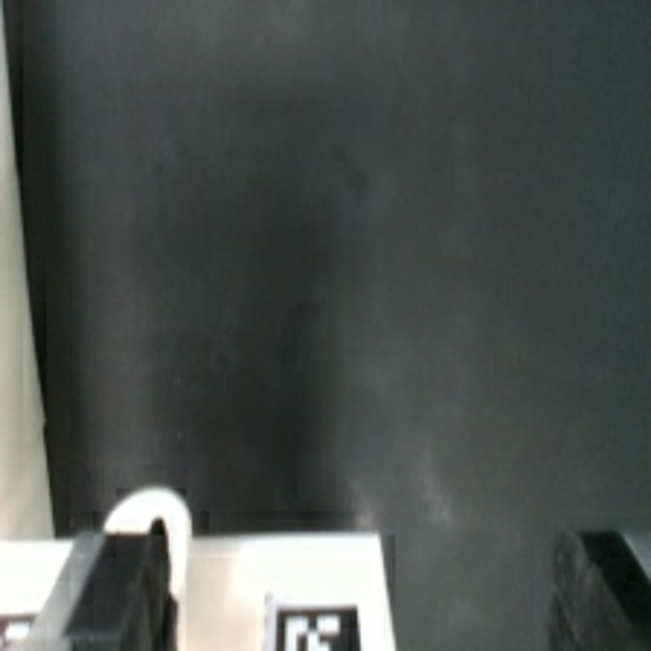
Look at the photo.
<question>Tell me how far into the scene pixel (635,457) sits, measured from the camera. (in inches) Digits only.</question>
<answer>7.3</answer>
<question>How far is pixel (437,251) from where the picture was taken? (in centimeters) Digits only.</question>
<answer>16.5</answer>
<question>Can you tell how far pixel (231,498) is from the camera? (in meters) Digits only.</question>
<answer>0.180</answer>
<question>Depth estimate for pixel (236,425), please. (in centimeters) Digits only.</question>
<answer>17.4</answer>
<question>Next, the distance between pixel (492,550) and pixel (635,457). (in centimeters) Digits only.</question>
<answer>6.0</answer>
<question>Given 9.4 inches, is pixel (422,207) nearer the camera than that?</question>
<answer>Yes</answer>
